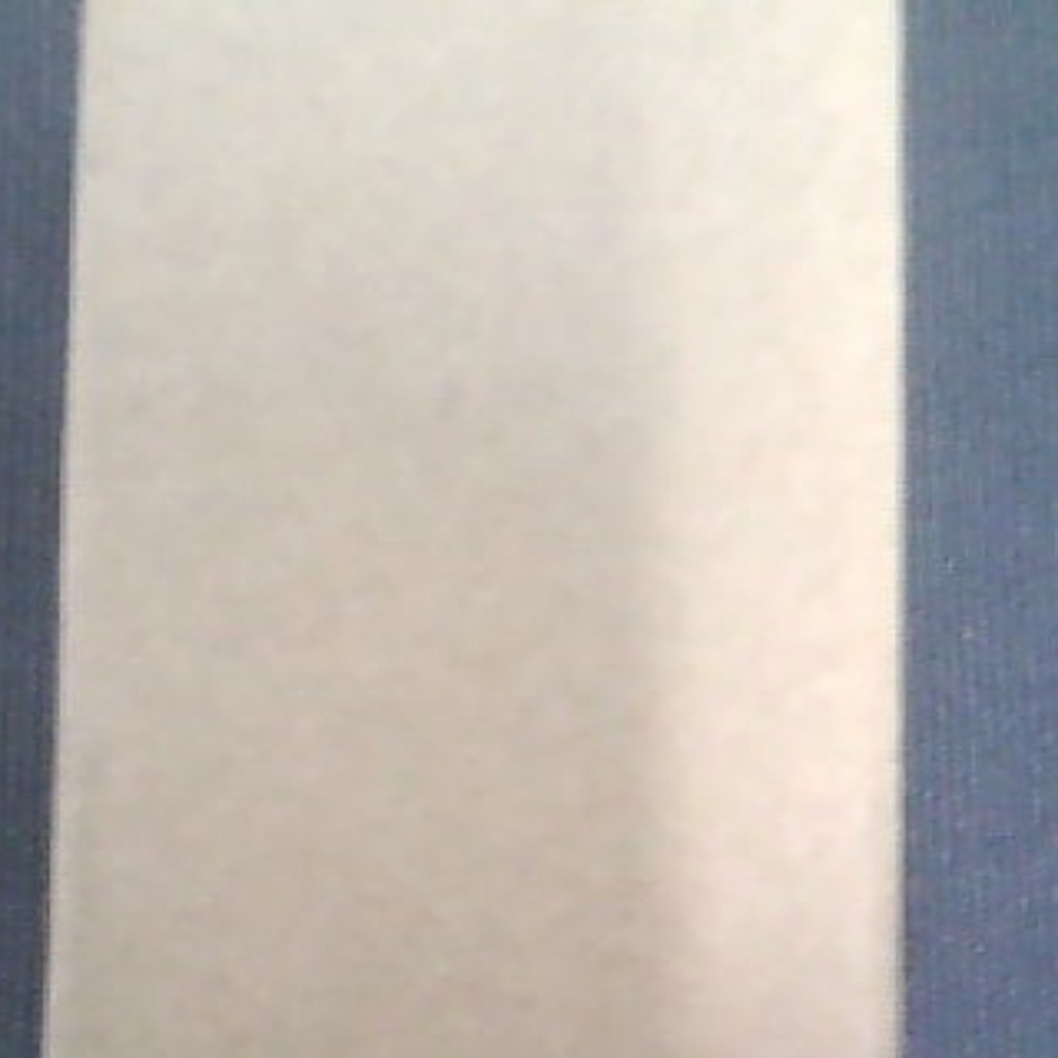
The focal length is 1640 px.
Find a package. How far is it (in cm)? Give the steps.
Location: (475, 800)
Edges: (58, 795), (900, 795)
Apparent size = 900 - 58 = 842 px
Physical size ≈ 5.5 cm
Distance from the camera = focal length * physical size / apparent size = 1640 * 5.5 / 842 = 10.7 cm
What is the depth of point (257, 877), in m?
0.106
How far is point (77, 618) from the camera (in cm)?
10.7
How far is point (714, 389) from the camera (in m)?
0.110
